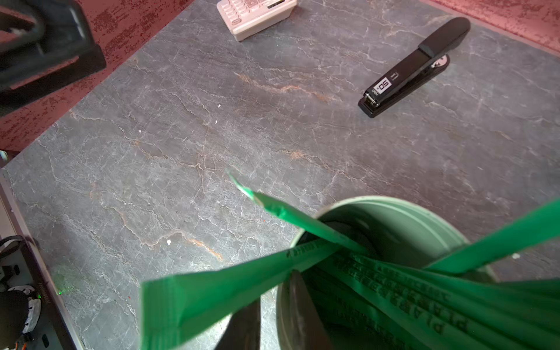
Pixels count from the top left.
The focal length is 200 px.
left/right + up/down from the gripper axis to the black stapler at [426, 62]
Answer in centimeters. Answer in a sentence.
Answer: In the tool frame, pointing the fingers straight at the black stapler at [426, 62] calls for a shift of 19.4 centimeters right and 9.2 centimeters up.
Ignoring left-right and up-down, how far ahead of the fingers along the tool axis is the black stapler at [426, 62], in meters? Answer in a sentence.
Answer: The forward distance from the fingertips along the approach axis to the black stapler at [426, 62] is 0.228 meters.
